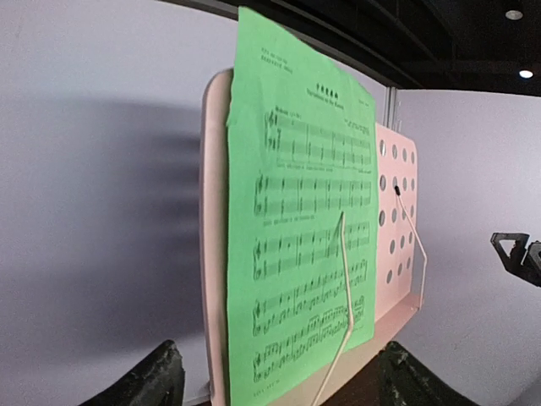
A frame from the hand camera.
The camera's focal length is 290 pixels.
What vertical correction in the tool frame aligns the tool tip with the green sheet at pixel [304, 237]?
The gripper should go 22 mm down.
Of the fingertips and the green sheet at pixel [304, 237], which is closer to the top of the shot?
The green sheet at pixel [304, 237] is nearer the top of the shot than the fingertips.
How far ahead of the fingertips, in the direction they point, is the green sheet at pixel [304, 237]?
Roughly 130 mm ahead of the tips.
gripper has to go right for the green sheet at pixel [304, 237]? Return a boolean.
true
